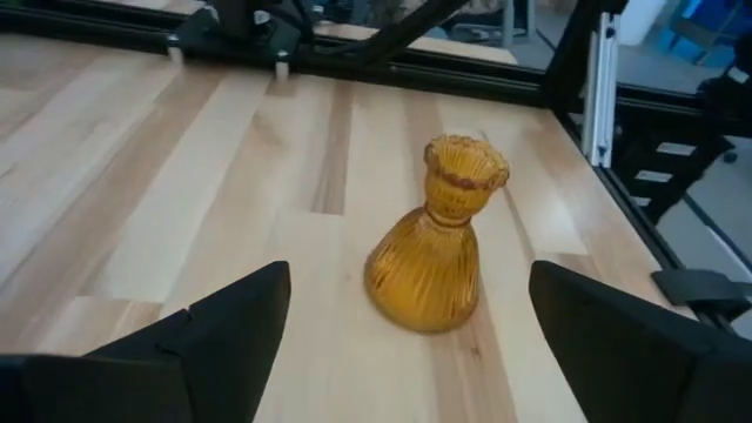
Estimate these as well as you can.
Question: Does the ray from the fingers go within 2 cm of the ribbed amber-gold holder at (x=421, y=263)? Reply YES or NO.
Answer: NO

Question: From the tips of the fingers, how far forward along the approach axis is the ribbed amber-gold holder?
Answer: Roughly 8.5 cm ahead of the tips.

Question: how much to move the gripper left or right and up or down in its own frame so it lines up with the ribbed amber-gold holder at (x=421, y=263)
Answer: Go 1.2 cm to the right and 3.8 cm down.

